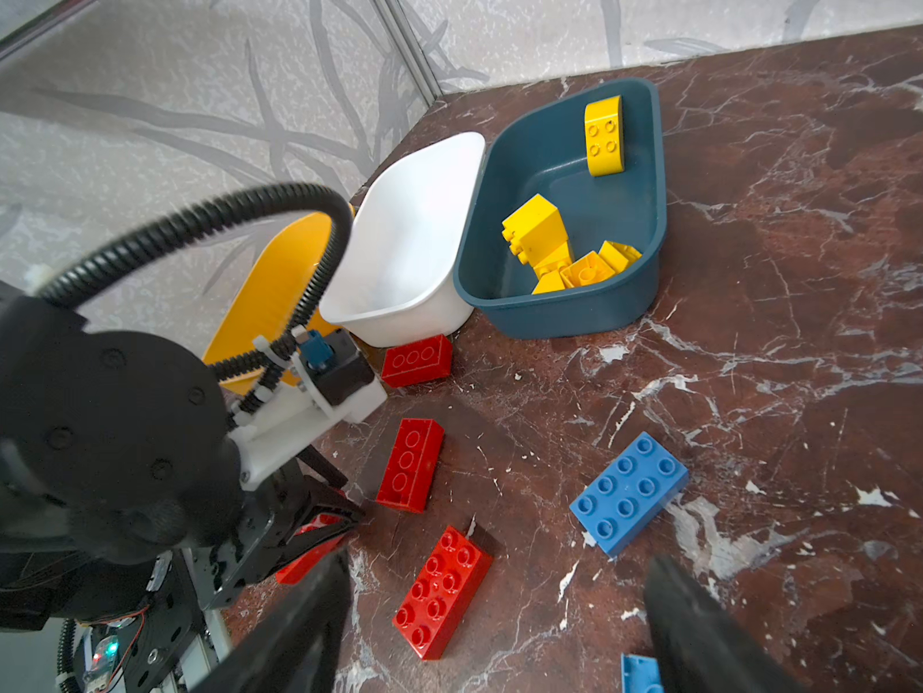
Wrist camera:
Input: Suppose the red lego at (434,604) is to be moved into the blue brick at (627,496)'s column of the photo. Is the needed shift toward the left?
Output: no
Input: If the photo were a map with north at the top, would the blue brick at (627,496) be north of the blue lego at (638,667)?
Output: yes
Input: If the arm must approach the blue brick at (627,496) from the side without crossing over the red lego at (434,604) in the image, should it come from the right or left?
Output: right
